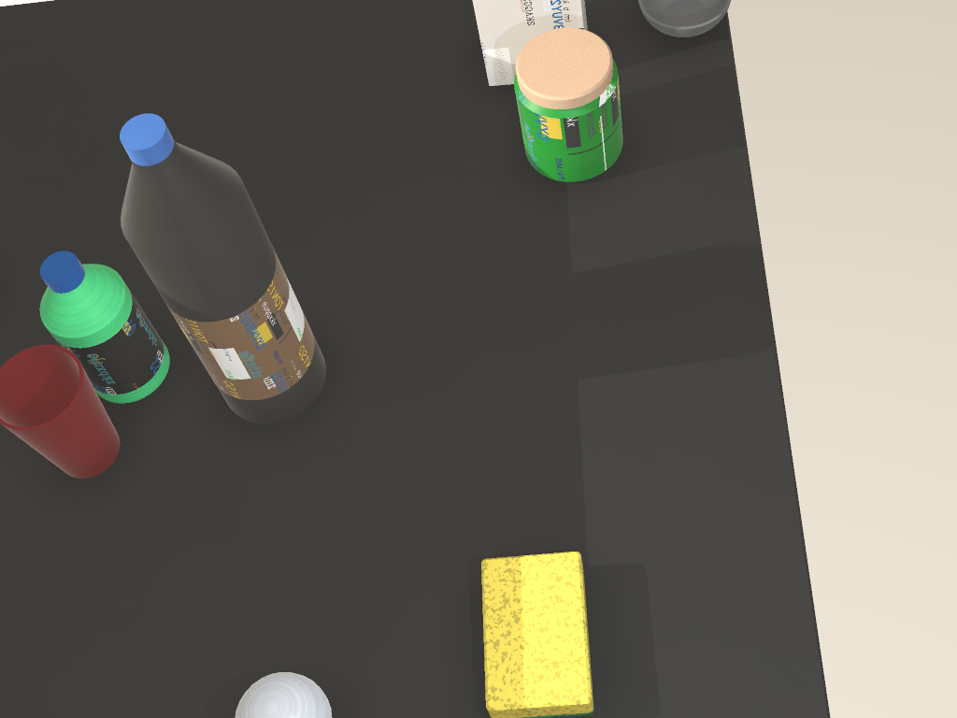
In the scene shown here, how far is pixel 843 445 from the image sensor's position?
182.9 centimetres

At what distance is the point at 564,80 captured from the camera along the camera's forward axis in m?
1.10

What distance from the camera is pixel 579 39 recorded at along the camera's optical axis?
1.12 m

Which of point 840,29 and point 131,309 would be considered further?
point 840,29

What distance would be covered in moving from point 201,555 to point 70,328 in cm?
20.1

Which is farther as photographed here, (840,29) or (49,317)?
(840,29)

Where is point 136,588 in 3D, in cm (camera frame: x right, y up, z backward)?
(-26.2, -17.6, -103.8)

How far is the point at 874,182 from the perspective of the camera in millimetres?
2043

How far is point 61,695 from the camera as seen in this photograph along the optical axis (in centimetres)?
100.2

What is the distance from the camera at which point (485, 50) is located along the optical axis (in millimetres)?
1211

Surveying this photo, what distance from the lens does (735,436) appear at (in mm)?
1033

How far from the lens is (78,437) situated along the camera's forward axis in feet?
3.40

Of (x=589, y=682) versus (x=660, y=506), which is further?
(x=660, y=506)

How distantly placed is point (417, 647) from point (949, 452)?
1064 mm

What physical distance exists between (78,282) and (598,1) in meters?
0.57

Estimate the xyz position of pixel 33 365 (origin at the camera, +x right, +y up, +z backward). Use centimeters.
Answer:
(-34.6, -0.5, -105.0)

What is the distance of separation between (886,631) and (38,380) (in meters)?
1.11
